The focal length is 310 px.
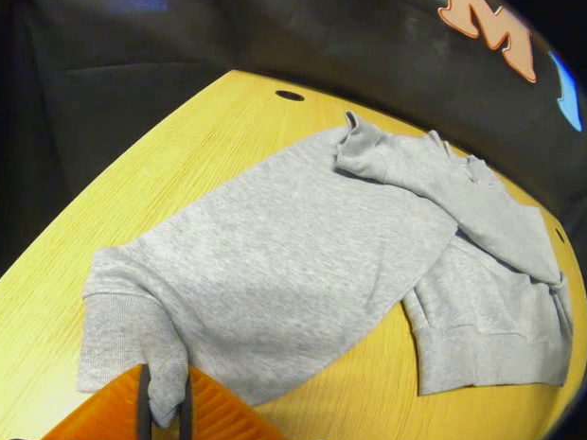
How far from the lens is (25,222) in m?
0.403

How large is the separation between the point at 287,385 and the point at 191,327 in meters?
0.063

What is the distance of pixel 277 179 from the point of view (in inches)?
10.83

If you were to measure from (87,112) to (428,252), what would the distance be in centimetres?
62.6

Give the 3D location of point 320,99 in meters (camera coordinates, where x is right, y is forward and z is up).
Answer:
(0.072, 0.553, 0.259)

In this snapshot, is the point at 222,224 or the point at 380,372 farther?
the point at 222,224

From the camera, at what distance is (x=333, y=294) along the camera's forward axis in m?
0.189

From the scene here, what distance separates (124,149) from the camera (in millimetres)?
566

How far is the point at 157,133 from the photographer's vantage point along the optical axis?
29.7 centimetres

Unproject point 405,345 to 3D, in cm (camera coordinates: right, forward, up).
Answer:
(8.8, 18.9, -9.2)

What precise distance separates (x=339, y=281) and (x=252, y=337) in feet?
0.246

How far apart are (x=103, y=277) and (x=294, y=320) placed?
113 mm

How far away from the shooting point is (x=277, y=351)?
5.91 inches

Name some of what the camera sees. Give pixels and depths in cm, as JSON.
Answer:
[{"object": "grey garment", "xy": [293, 255], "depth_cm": 20.6}, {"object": "yellow wooden table", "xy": [19, 349], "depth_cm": 9.4}]

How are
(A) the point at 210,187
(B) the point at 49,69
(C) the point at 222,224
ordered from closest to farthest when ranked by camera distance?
1. (C) the point at 222,224
2. (A) the point at 210,187
3. (B) the point at 49,69

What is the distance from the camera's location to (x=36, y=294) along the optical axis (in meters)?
0.122

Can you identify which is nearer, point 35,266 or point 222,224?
point 35,266

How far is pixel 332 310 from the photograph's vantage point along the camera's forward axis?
0.180 metres
